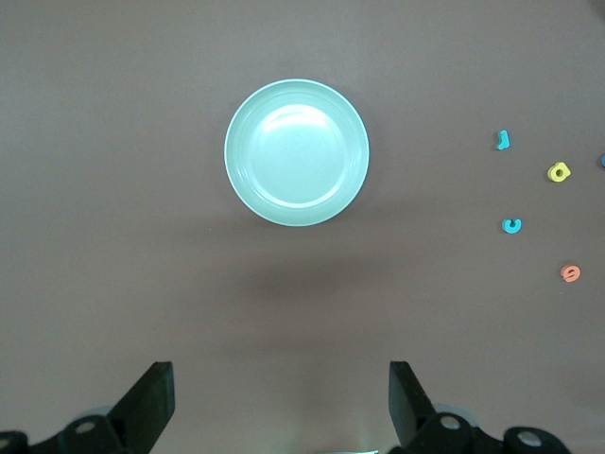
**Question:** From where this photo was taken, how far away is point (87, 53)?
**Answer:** 48.8 cm.

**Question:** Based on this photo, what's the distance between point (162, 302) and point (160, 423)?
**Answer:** 47.5 cm.

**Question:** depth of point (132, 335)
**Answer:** 58.8 cm.

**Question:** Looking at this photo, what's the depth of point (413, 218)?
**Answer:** 54.5 cm.

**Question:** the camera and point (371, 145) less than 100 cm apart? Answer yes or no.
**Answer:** Yes.

